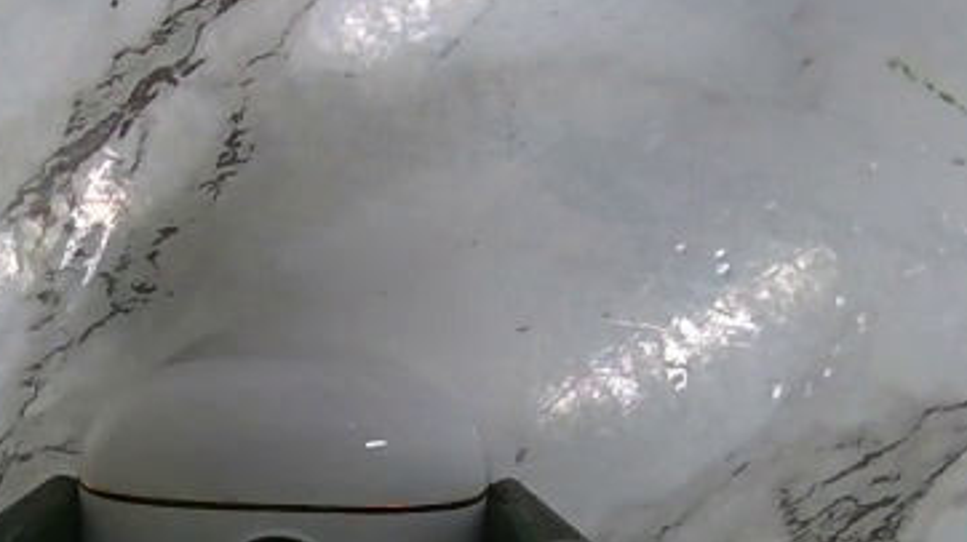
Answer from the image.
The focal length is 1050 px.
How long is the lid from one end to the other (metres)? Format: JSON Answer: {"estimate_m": 0.051}
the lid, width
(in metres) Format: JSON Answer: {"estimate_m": 0.019}
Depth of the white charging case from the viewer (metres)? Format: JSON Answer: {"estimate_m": 0.127}
